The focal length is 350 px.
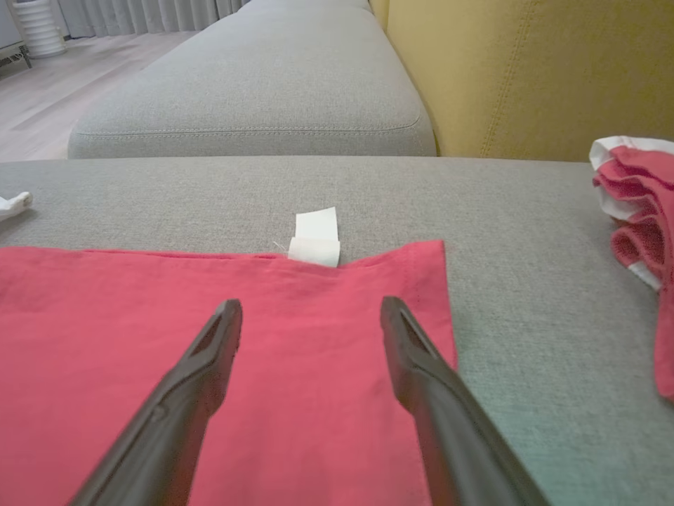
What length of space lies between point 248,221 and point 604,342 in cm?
19.4

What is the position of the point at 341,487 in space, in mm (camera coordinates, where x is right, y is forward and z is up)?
(2, 108, -77)

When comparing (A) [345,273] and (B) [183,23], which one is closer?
(A) [345,273]

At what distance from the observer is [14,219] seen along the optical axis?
22.1cm

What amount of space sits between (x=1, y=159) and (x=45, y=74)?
141.6cm

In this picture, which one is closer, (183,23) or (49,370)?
(49,370)

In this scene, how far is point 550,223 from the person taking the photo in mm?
229

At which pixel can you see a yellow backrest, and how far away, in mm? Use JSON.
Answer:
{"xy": [558, 69], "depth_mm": 379}

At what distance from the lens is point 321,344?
14.5 cm

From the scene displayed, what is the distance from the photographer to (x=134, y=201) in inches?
9.48

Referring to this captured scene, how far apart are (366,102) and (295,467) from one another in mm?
499

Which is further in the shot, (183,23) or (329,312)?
(183,23)

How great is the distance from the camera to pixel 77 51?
2.684m

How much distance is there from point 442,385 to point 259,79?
576mm

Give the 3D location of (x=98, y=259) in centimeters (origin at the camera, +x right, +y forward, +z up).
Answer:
(-13.1, 17.9, -0.3)

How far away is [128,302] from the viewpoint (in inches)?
6.32

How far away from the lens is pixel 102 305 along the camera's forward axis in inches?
6.24

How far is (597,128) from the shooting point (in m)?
0.410
